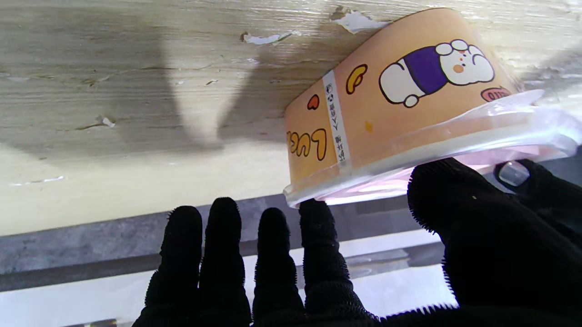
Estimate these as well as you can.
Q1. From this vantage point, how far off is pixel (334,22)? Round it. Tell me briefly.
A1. It's roughly 9 centimetres from the lens.

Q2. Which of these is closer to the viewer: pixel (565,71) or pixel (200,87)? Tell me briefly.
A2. Pixel (200,87), by the look of it.

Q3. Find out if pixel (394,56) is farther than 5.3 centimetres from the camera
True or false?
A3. true

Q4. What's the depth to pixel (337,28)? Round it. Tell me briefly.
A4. 9 centimetres from the camera.

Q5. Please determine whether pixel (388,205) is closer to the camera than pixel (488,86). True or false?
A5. false

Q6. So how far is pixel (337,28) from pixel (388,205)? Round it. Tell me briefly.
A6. About 49 centimetres apart.

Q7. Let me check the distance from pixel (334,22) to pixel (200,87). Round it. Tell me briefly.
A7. Close to 6 centimetres.

